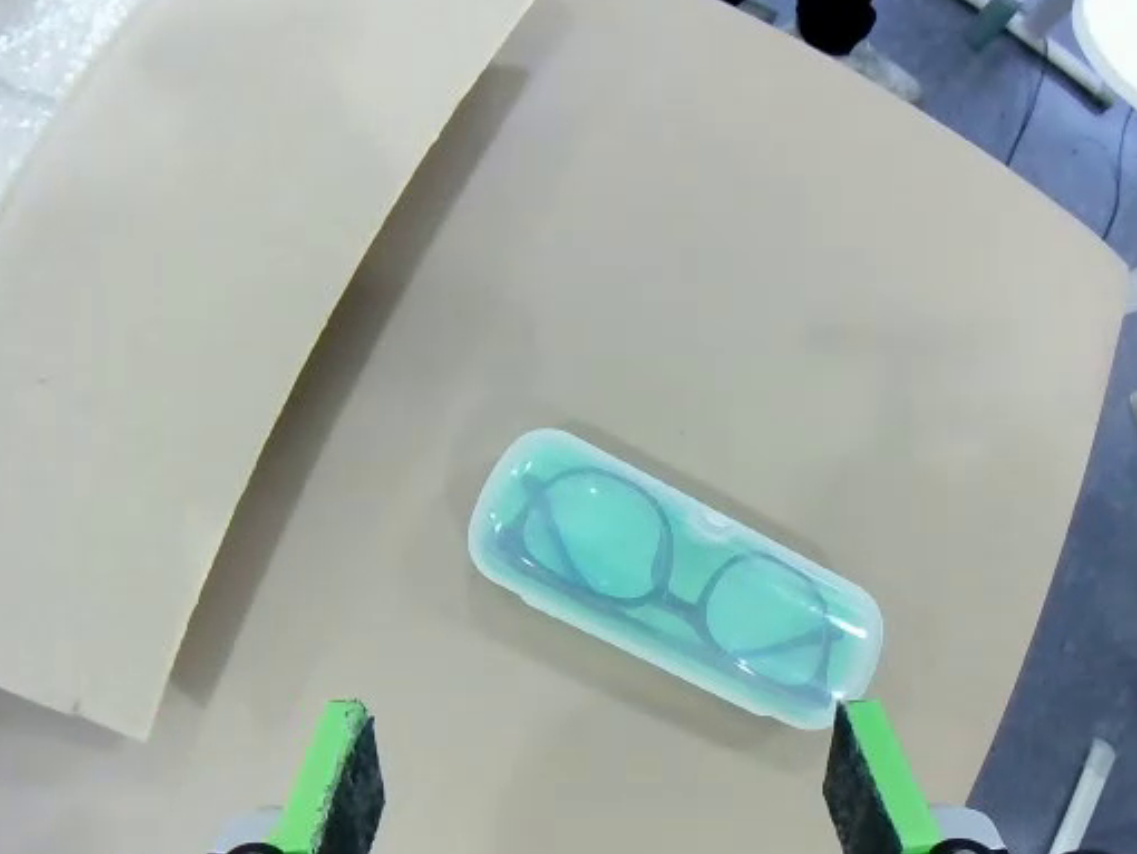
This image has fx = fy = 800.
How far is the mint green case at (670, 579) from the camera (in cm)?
30.5
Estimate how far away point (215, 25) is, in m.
0.21
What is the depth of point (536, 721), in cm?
29.9
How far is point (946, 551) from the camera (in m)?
0.34
